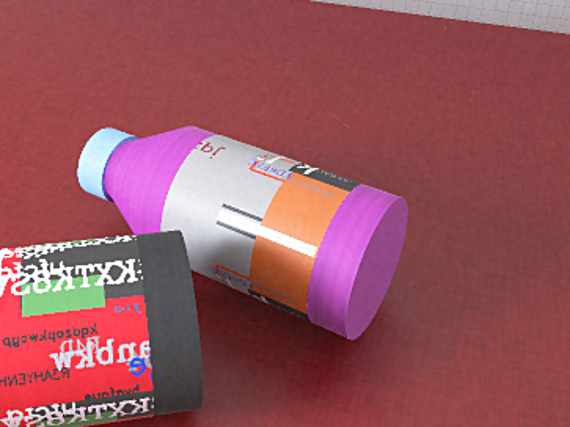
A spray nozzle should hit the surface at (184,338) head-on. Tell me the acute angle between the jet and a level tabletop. 34 degrees
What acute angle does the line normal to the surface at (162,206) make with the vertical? 65 degrees
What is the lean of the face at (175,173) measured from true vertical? 54 degrees
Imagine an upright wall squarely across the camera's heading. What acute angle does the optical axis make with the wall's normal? 38 degrees
